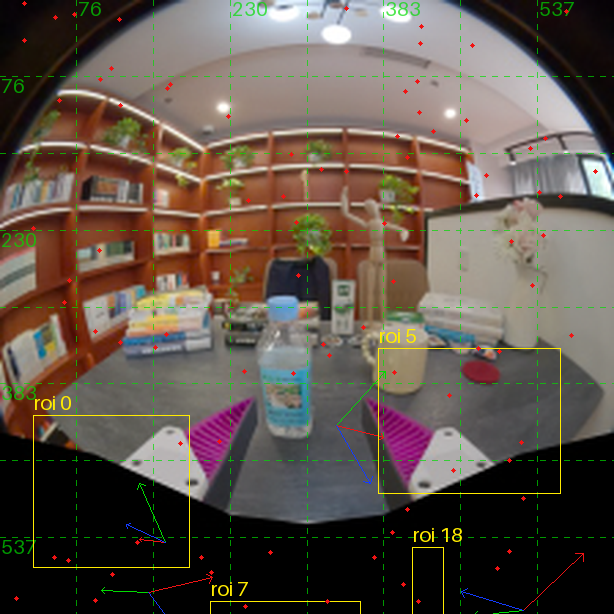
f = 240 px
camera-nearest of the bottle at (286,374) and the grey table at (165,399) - The bottle
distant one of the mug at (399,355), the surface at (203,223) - The surface at (203,223)
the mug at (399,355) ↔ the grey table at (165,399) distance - 0.317 meters
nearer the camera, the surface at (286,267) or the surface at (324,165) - The surface at (286,267)
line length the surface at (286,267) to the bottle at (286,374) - 0.895 meters
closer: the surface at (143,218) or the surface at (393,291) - The surface at (393,291)
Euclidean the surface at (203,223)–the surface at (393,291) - 2.296 meters
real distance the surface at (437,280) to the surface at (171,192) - 2.601 meters
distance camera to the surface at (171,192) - 2.065 meters
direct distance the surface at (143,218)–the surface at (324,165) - 1.793 meters
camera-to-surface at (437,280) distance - 1.181 meters
